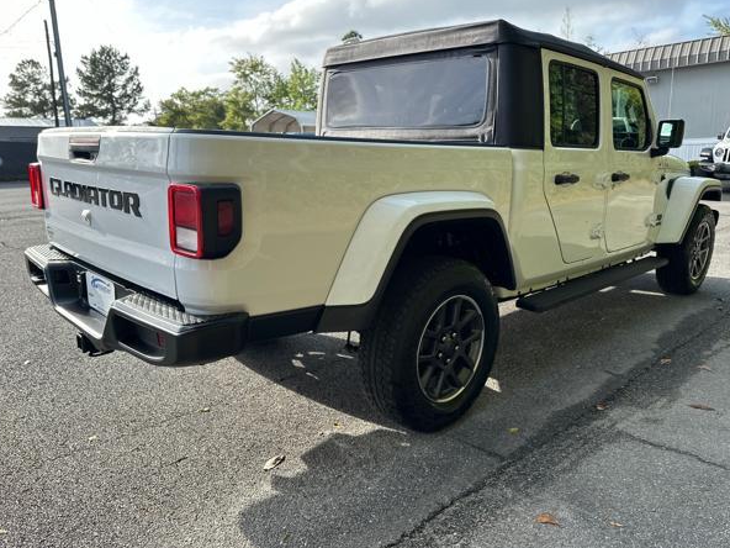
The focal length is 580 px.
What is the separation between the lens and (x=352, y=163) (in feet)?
7.86

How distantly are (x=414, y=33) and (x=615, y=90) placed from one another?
1645 millimetres

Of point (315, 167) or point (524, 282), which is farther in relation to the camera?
point (524, 282)

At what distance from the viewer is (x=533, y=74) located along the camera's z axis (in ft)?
11.2

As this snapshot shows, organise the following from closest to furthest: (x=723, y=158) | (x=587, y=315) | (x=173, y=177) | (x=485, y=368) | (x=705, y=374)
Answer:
(x=173, y=177), (x=485, y=368), (x=705, y=374), (x=587, y=315), (x=723, y=158)

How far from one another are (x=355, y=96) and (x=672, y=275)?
3.57 m

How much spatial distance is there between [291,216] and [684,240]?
15.1ft

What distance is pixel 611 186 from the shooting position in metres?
4.21

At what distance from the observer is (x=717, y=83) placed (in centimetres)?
2408

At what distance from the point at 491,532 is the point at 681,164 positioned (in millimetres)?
4659

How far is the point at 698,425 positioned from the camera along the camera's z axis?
318 centimetres

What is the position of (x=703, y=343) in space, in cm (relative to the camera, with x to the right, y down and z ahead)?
(257, 53, 444)

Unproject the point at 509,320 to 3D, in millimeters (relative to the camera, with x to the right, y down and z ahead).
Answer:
(1256, 400, 5037)

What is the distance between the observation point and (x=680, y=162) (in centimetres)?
556

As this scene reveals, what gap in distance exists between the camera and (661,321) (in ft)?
16.4

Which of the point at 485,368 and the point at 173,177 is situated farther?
the point at 485,368

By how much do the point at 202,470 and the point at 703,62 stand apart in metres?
27.5

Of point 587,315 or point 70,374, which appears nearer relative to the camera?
point 70,374

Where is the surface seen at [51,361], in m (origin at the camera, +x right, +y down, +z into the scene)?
(-2.17, 0.60, 3.95)

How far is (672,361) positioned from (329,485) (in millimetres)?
2780

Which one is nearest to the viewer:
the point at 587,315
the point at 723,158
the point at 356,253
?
the point at 356,253

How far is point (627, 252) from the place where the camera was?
4.73 metres

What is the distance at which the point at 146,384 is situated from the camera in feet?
11.9
